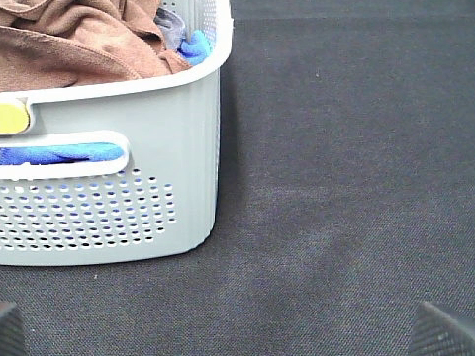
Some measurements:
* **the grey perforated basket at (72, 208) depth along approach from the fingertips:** 24 cm
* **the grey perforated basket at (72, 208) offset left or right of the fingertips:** 10 cm left
